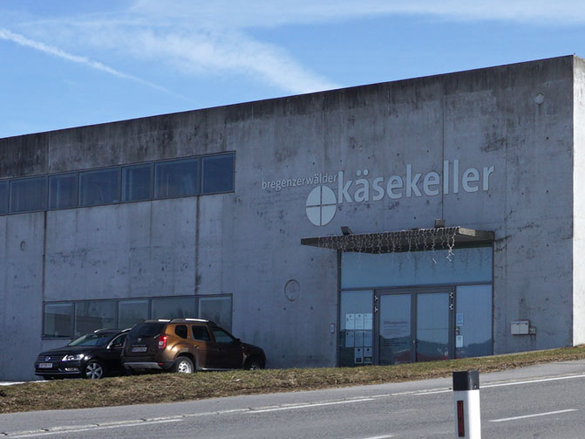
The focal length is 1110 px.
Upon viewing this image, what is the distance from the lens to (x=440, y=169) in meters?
30.9

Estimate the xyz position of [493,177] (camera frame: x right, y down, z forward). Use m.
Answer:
(5.42, -1.13, 30.09)

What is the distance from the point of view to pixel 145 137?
122 ft

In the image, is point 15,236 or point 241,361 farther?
point 15,236

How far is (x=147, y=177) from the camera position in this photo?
36.9m

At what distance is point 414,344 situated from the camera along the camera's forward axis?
1190 inches

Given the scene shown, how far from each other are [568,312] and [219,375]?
1035 cm

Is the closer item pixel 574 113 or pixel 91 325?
pixel 574 113

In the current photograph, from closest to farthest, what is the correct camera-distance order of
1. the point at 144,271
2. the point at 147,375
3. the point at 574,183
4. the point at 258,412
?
the point at 258,412 < the point at 147,375 < the point at 574,183 < the point at 144,271

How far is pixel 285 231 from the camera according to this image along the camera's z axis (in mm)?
33406

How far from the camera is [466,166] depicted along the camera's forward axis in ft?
100

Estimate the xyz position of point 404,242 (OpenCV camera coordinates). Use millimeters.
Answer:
(2990, 607, 29812)

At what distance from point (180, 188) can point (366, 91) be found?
24.2 ft

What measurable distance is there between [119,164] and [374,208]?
10176 millimetres

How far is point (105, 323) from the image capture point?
36.9 metres

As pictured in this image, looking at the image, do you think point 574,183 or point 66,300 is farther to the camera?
point 66,300

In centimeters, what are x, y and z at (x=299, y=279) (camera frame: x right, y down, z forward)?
(21, 178, 3288)

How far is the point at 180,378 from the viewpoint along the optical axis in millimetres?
21549

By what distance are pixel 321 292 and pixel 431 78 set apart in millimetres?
6928

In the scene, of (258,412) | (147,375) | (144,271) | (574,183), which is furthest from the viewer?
(144,271)

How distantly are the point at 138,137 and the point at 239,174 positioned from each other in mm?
4633

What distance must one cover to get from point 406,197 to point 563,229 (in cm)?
475

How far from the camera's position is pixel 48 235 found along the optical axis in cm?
3897
